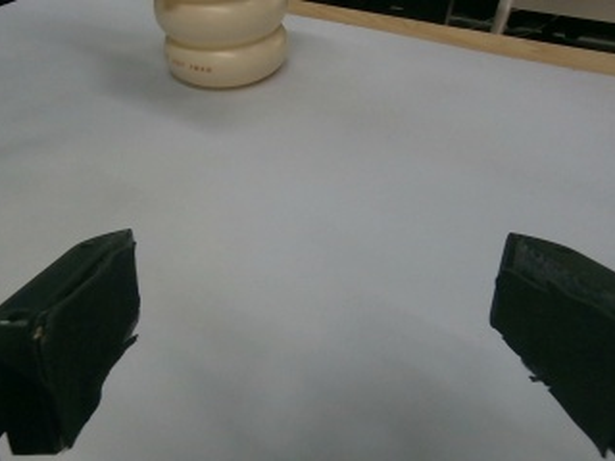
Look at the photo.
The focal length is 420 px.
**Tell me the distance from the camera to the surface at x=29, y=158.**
26.1cm

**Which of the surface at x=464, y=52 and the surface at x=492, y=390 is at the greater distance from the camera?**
The surface at x=464, y=52

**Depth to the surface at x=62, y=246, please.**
20.9cm

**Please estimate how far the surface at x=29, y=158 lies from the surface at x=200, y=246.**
15.0cm

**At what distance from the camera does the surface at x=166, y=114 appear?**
29.9cm

